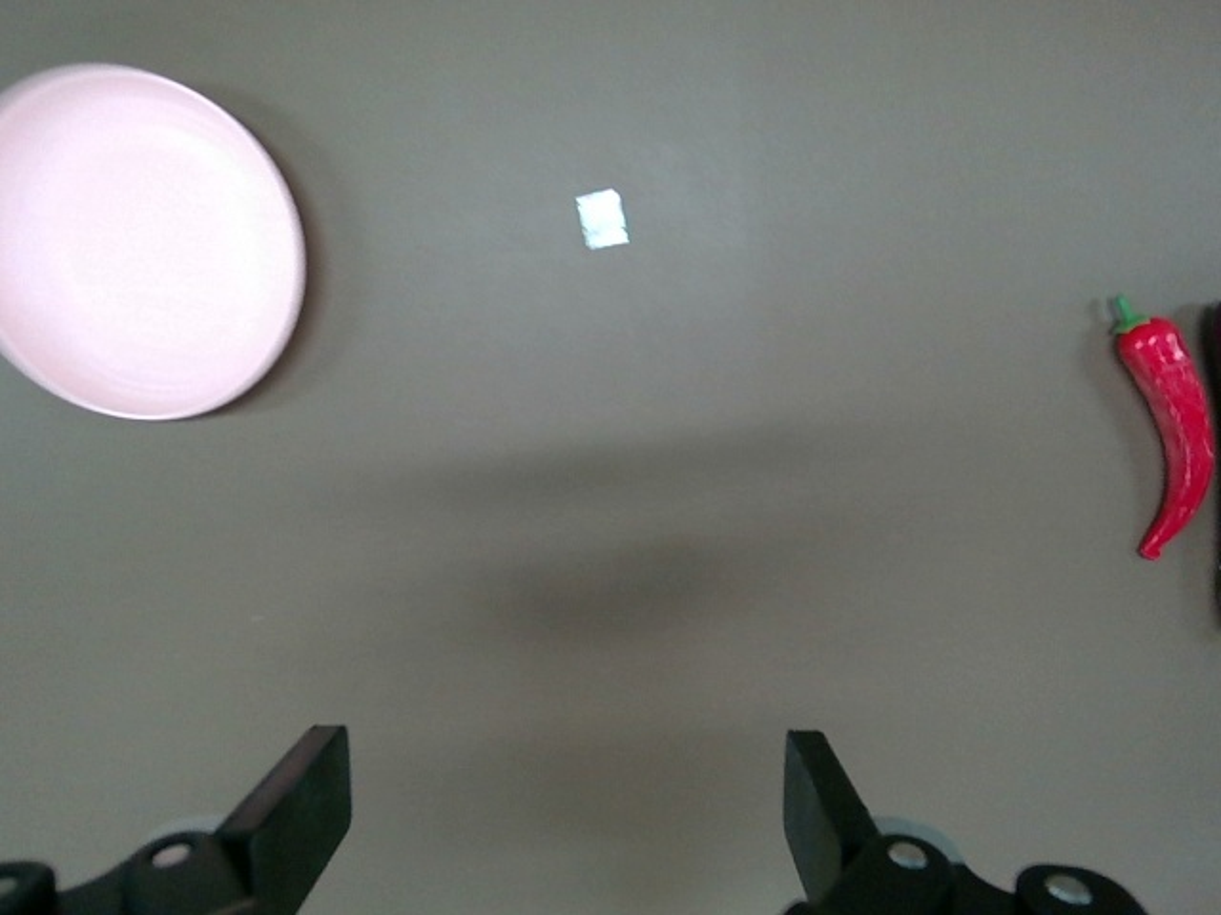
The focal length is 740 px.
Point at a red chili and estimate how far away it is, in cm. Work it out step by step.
Location: (1172, 429)
Edge pixels: (1151, 316), (1181, 531)
Apparent size = √((1181 − 1151)² + (531 − 316)²) = 217 px
Physical size ≈ 14.2 cm
Depth = focal length × physical size ÷ apparent size = 740 × 14.2 ÷ 217 = 48.4 cm
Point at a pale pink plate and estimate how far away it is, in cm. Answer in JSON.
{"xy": [144, 239], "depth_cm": 44.6}
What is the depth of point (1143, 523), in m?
0.489
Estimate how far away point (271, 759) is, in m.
0.519
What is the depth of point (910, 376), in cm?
47.0
